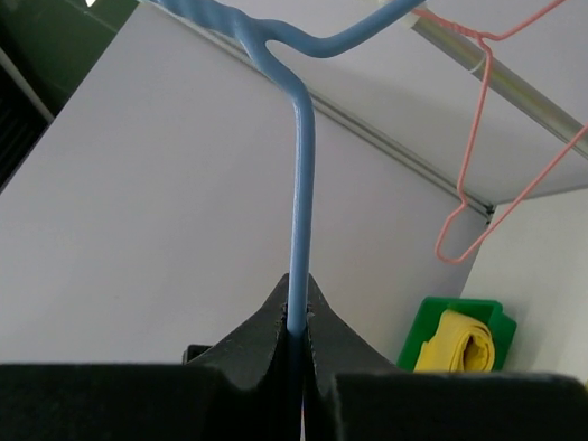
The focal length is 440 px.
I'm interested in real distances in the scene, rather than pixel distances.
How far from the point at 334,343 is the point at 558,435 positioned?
0.059 meters

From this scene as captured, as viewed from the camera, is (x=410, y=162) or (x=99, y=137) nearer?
(x=99, y=137)

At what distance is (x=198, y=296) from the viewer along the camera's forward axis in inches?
35.78

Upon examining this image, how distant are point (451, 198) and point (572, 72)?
49.4cm

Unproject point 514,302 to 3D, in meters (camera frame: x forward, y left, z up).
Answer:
(0.805, -0.413, -0.154)

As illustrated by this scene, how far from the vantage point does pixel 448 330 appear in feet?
2.786

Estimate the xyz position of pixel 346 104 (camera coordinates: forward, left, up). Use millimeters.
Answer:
(977, -118, 259)

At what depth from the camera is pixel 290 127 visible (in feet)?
3.261

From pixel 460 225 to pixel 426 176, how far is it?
15.2 cm

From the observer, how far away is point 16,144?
9.567ft

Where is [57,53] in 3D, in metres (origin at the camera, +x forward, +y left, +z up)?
(2.174, 1.166, 0.827)

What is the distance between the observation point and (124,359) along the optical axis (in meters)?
0.863

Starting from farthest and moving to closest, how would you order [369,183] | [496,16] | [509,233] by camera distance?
[369,183] > [509,233] > [496,16]

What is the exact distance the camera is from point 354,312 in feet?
3.217

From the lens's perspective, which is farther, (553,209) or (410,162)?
(410,162)

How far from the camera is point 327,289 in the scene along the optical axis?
973 mm

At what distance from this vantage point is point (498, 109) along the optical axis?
0.743 metres

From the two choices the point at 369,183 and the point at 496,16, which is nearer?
the point at 496,16

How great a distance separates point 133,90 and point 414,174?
0.662 metres

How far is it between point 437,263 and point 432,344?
0.212m

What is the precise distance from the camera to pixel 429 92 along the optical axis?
0.793 m

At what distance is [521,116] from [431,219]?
36.8 centimetres

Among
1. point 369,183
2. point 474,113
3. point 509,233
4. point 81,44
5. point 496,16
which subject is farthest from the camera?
point 81,44
